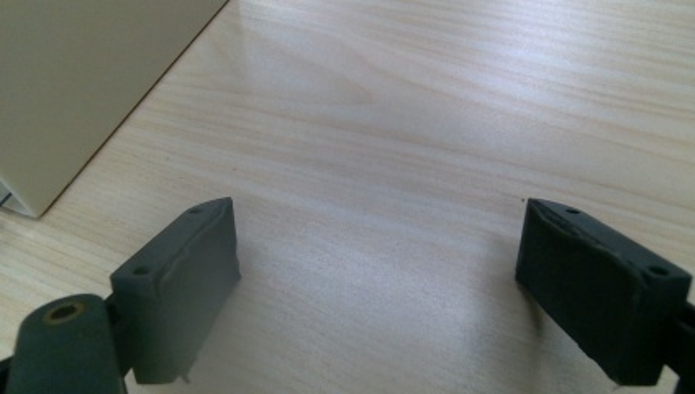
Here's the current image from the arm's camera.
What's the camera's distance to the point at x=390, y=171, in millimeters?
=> It's 123 mm away.
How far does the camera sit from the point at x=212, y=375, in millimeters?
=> 85 mm.
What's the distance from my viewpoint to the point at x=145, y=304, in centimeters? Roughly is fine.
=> Approximately 6 cm.
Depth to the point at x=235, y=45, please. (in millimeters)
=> Somewhere near 155 mm.
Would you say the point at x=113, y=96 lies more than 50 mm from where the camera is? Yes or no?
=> Yes
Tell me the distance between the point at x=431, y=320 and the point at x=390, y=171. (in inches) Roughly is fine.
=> Straight line: 2 in.
